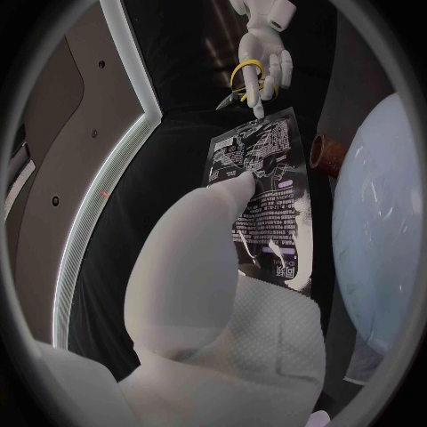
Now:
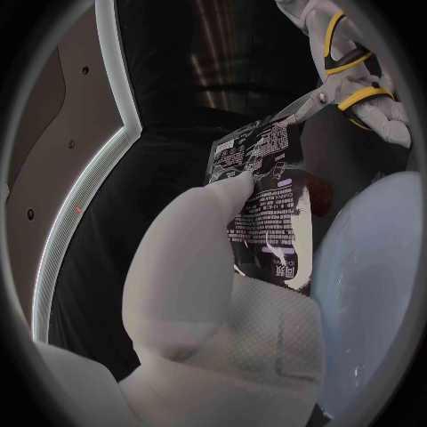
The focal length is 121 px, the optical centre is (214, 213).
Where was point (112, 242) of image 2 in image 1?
[138, 219]
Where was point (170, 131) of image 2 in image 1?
[190, 114]
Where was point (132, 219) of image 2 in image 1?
[158, 196]
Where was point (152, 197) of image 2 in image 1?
[176, 174]
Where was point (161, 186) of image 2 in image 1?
[185, 164]
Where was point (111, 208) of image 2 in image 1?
[136, 189]
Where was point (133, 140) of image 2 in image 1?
[154, 126]
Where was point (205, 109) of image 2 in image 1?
[223, 90]
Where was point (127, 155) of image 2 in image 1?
[149, 140]
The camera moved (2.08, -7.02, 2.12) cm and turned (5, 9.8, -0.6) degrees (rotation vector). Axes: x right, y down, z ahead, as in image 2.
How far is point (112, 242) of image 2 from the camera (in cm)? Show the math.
Match in image 1: (138, 219)
Lens distortion: too large to triangulate
Depth ≈ 65.1 cm
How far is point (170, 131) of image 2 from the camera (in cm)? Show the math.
Match in image 1: (190, 114)
Lens distortion: too large to triangulate
Depth ≈ 112.9 cm
